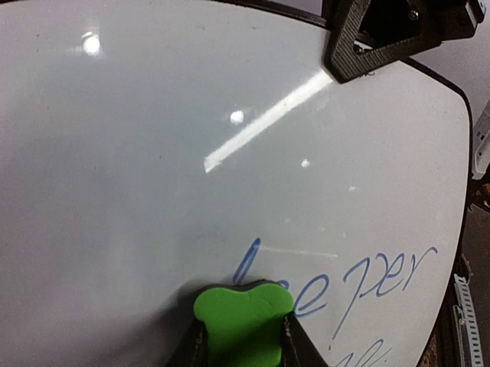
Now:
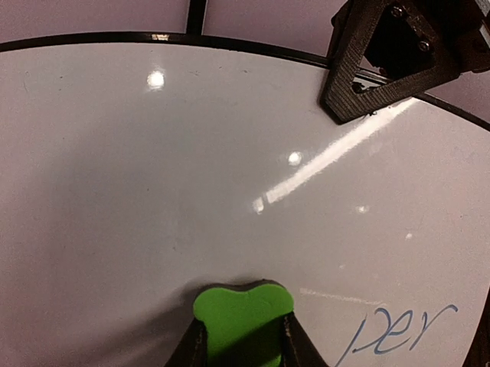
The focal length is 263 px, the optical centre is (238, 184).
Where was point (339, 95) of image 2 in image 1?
[343, 55]
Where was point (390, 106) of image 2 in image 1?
[382, 68]
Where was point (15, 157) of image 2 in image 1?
out of view
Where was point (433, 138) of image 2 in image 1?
[415, 97]
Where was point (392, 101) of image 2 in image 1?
[386, 63]
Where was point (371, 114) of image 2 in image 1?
[367, 74]
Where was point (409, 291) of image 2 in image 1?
[399, 237]
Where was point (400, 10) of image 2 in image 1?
out of view
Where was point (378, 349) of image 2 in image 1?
[377, 293]
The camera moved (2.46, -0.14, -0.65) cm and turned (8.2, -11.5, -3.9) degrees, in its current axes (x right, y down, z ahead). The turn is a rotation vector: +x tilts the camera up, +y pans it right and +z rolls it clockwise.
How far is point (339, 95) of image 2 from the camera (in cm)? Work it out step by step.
Same point in image 1: (343, 55)
Lens distortion: too large to triangulate
Depth ≈ 10.2 cm
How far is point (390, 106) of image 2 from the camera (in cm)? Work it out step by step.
Same point in image 1: (382, 68)
Lens distortion: too large to triangulate
Depth ≈ 10.9 cm
